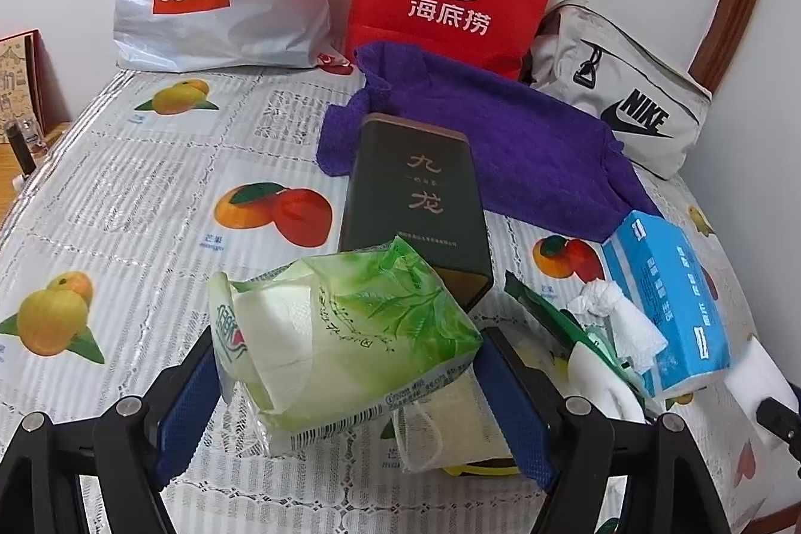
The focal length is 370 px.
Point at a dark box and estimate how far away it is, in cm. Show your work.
Location: (413, 186)
Endpoints: (347, 195), (485, 225)
Size in the image = √((485 − 347)² + (225 − 195)²) = 141 px
Real size ≈ 7.8 cm
Depth = focal length × real size ÷ size in the image = 370 × 7.8 ÷ 141 = 20.5 cm
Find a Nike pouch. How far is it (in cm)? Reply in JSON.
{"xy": [586, 62], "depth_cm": 38.2}
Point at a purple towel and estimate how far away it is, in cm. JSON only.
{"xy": [550, 167], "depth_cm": 35.4}
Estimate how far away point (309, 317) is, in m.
0.103
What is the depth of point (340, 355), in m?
0.096
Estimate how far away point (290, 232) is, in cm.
24.6
